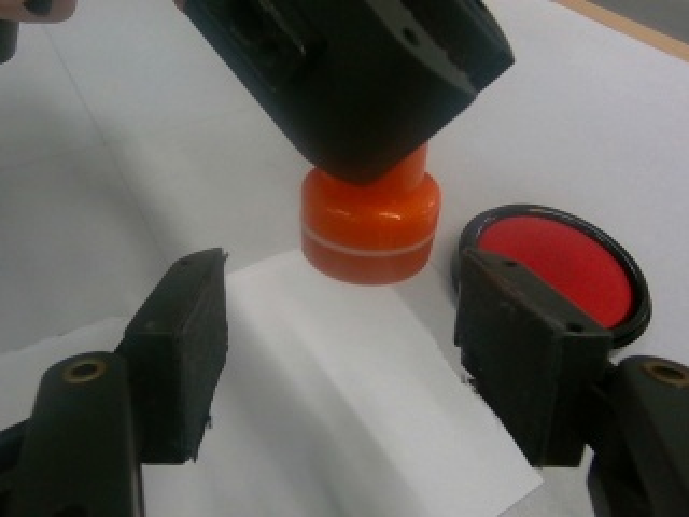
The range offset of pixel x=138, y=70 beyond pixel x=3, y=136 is 5.2 centimetres.
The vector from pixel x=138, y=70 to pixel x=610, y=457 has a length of 27.8 centimetres.
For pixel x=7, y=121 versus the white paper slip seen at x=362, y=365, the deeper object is pixel x=7, y=121.
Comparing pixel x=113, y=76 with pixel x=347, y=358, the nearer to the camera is pixel x=347, y=358.
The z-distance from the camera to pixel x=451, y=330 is 17.0 centimetres.
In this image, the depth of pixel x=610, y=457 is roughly 6.6 centimetres.
